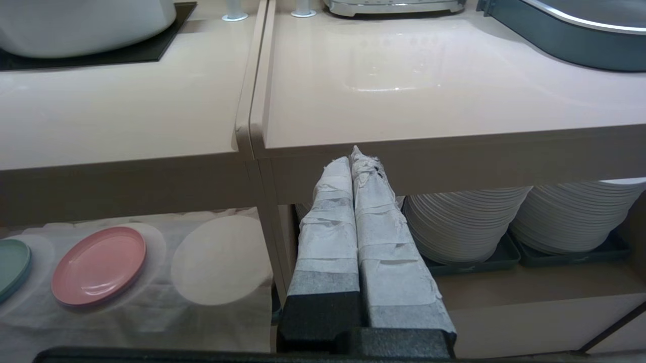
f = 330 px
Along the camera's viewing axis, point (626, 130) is 379 millimeters out.
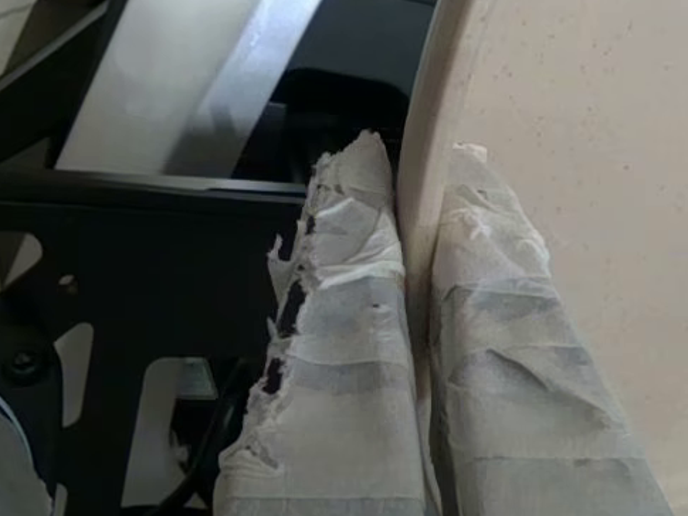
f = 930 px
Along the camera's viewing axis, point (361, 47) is 487 millimeters out.
